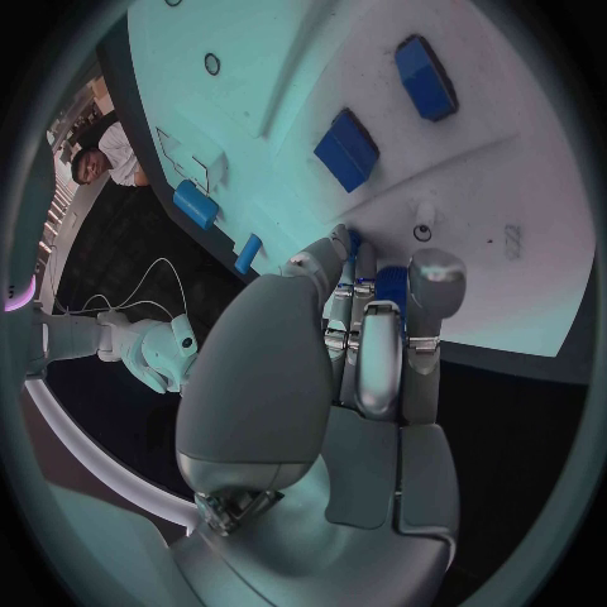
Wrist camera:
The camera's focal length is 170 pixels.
Estimate the real-world distance between the surface at x=181, y=254 and the surface at x=311, y=133. Roughly is fine.

Estimated: 1322 mm.

Find the depth of the surface at x=443, y=221. Roughly is fine.

Close to 67 mm.

What is the true 3D distance from the surface at x=318, y=204 to the surface at x=162, y=285? Roughly is fine.

Best guess: 1310 mm.

Let me know how far beyond the surface at x=311, y=133 the surface at x=252, y=252 sits along the viewing direction. Roughly is fine.

Something like 115 mm.

Tell me how far into the scene the surface at x=243, y=166 sits, measured from the camera. Roughly is fine.

I'd say 119 mm.

Please report the distance between the lens and the surface at x=162, y=285. Roughly is fine.

Looks like 949 mm.

Check whether the surface at x=181, y=254 lies at a greater depth than the surface at x=318, y=204. Answer yes or no.

yes

